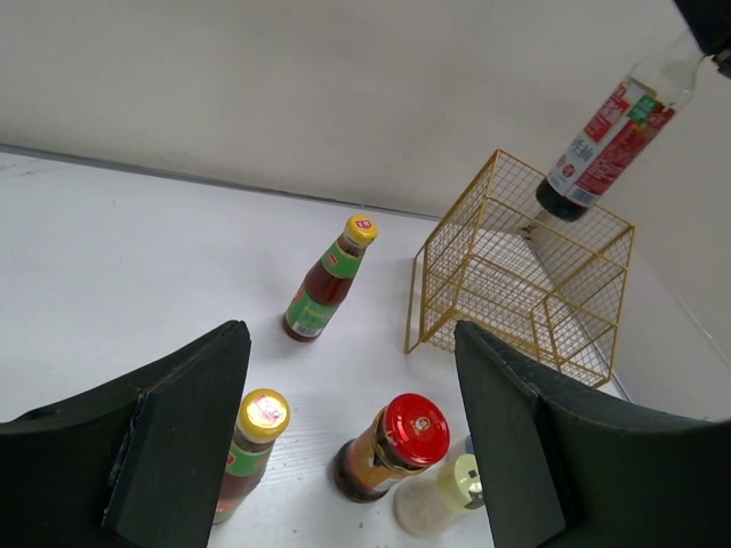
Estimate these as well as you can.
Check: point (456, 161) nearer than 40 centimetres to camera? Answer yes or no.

No.

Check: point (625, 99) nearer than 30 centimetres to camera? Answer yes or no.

No.

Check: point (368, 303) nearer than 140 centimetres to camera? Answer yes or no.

Yes.

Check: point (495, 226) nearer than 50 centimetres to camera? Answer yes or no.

No.

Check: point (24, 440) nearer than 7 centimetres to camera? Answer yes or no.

Yes.

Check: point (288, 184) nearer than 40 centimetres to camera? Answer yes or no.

No.

